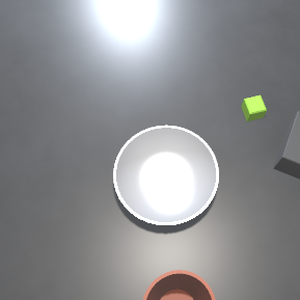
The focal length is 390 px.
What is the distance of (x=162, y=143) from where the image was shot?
1.512 ft

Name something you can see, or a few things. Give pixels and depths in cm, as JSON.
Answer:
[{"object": "bowl", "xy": [166, 175], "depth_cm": 45.5}, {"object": "cube", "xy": [253, 108], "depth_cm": 46.4}]

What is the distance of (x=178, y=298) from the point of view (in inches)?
15.85

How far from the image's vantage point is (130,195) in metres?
0.436

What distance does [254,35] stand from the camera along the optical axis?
535mm

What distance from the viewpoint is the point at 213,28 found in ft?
1.773

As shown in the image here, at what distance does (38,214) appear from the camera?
17.63 inches
